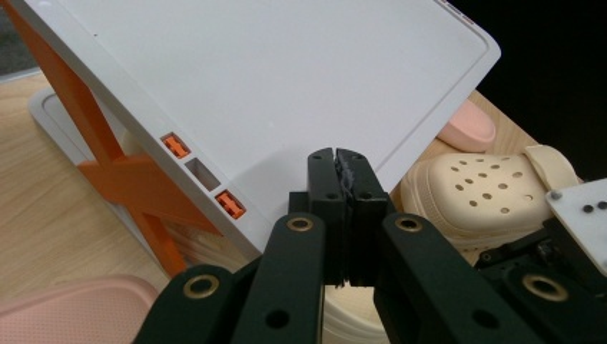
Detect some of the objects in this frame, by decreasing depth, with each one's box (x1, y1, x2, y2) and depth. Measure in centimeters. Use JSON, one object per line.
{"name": "pink slipper", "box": [437, 99, 495, 152], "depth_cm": 41.3}
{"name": "beige clog shoe", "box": [401, 145, 578, 251], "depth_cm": 29.3}

